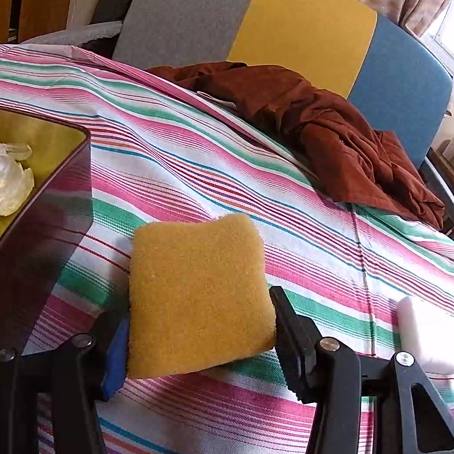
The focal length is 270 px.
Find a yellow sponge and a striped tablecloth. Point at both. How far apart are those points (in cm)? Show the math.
Yellow sponge: pixel (195, 290), depth: about 10.0 cm
Striped tablecloth: pixel (208, 176), depth: about 19.9 cm
Offset in the image plane: about 5.9 cm
Depth offset = 19.9 - 10.0 = 9.9 cm
Straight-line distance = sqrt(offset in the image plane^2 + depth offset^2) = sqrt(5.9^2 + 9.9^2) = 11.5 cm
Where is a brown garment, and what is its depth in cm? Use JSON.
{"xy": [330, 141], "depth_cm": 22.6}
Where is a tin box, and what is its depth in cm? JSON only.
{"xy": [51, 185], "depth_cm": 8.6}
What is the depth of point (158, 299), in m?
0.098
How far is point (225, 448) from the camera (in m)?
0.080
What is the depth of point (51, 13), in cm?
79.3
